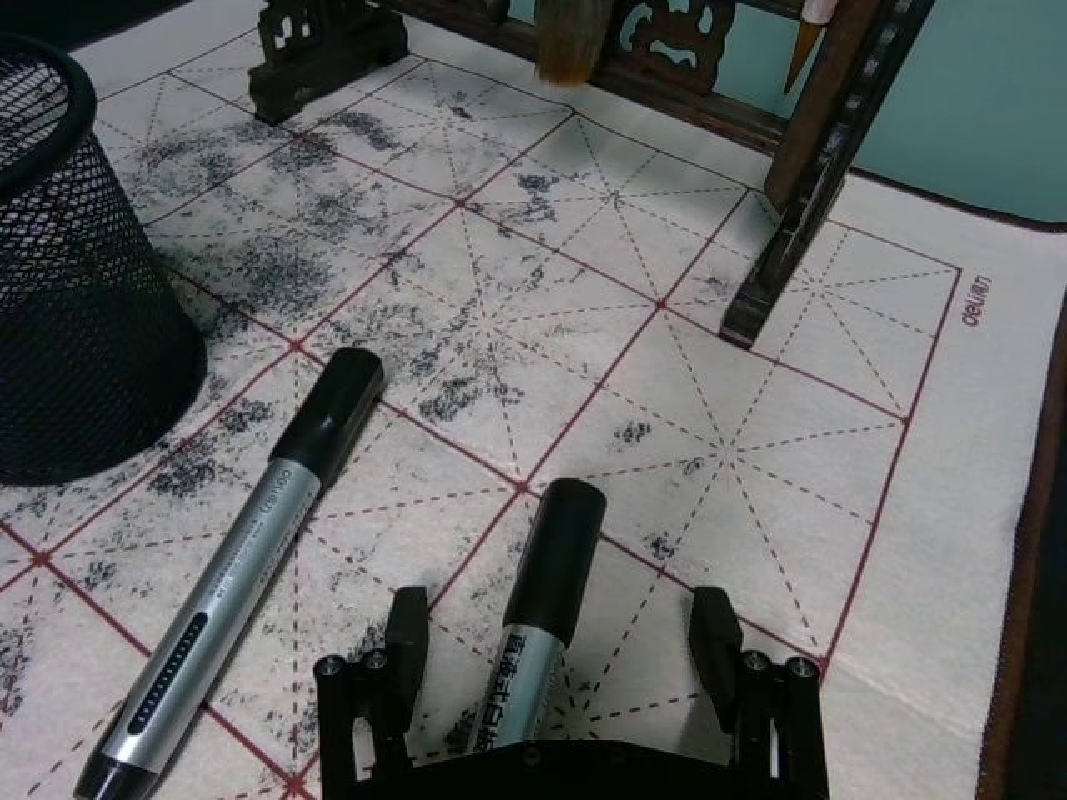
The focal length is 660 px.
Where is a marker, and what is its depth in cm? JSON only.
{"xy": [142, 737], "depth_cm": 14.6}
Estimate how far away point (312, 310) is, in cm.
24.3
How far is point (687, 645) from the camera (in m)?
0.178
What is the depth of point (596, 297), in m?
0.255
